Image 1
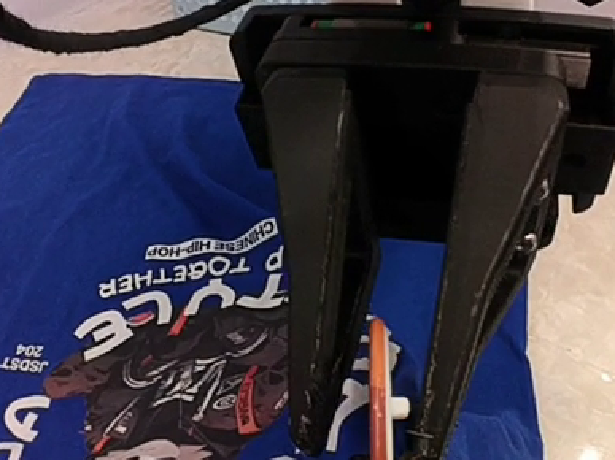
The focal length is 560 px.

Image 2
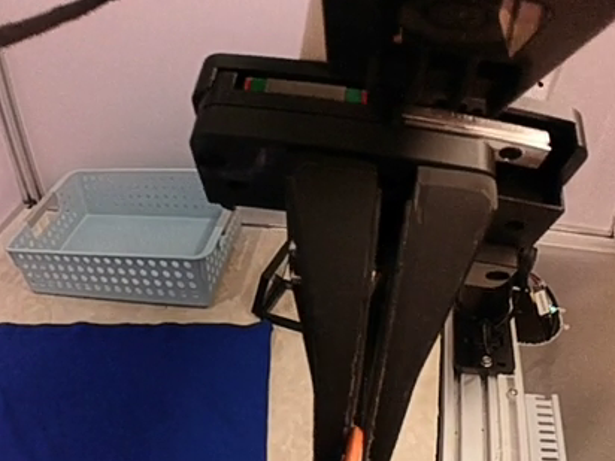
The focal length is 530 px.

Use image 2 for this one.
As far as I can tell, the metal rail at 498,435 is forty-seven centimetres from the camera.
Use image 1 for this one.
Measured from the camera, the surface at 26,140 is forty-four centimetres away.
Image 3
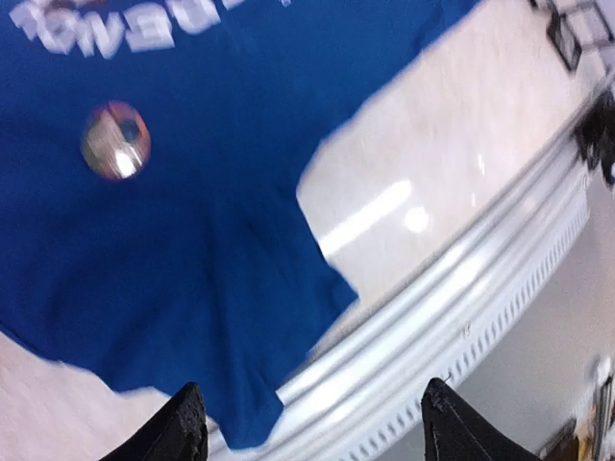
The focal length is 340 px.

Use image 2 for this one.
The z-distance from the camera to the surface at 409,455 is forty-six centimetres.
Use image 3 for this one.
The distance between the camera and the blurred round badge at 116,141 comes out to seventeen centimetres.
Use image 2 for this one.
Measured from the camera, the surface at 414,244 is eleven centimetres away.
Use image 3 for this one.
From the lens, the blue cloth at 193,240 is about nineteen centimetres away.
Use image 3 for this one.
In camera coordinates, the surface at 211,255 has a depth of twenty centimetres.
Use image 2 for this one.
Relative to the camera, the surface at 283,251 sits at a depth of sixty-nine centimetres.
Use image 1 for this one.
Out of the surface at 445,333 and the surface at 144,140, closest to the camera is the surface at 445,333.
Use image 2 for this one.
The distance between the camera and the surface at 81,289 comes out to sixty-four centimetres.
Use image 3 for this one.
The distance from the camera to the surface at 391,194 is twenty-four centimetres.
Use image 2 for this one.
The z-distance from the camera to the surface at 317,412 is eleven centimetres.
